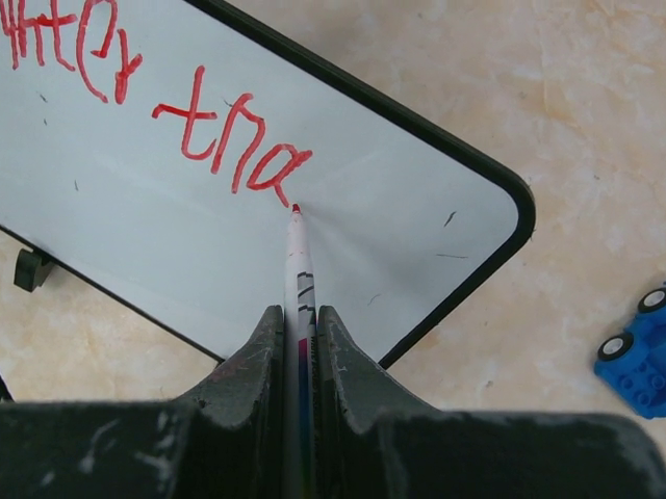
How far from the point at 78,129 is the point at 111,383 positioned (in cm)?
18.7

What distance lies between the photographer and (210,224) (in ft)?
0.703

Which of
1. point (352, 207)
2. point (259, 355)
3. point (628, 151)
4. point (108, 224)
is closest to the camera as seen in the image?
point (259, 355)

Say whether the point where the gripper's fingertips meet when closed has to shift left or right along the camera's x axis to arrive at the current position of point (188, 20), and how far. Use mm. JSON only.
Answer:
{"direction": "left", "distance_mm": 41}

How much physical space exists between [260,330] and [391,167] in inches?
3.16

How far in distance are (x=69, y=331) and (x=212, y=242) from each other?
0.167 meters

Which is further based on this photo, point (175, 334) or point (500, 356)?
point (500, 356)

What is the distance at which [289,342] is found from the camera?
113 mm

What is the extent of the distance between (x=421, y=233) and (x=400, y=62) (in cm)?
22.1

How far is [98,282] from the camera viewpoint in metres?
0.288

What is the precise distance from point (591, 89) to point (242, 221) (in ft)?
1.027

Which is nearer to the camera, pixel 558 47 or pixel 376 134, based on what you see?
pixel 376 134

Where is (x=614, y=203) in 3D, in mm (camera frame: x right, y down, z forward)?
(219, -36, 356)

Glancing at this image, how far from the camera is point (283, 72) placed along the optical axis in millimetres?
154

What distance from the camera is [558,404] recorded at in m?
0.339

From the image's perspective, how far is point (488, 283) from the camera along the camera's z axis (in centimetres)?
34.2

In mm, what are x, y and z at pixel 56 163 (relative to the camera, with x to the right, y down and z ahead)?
(-143, -44, 226)

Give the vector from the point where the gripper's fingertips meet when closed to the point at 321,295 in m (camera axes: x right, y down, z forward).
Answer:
(0.003, 0.001, 0.070)

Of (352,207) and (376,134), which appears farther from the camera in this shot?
(352,207)

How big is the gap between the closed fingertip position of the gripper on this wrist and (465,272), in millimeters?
71

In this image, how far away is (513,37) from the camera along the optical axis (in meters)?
0.359

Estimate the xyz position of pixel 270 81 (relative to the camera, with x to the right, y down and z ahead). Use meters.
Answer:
(-0.022, -0.059, 0.158)

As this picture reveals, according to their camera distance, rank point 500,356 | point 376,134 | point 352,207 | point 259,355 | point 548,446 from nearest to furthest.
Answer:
point 548,446 → point 259,355 → point 376,134 → point 352,207 → point 500,356

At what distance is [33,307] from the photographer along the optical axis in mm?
309

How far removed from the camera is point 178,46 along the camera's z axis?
0.161 metres

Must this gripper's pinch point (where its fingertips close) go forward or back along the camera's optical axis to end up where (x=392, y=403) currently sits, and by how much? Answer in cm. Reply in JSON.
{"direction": "back", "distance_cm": 7.6}
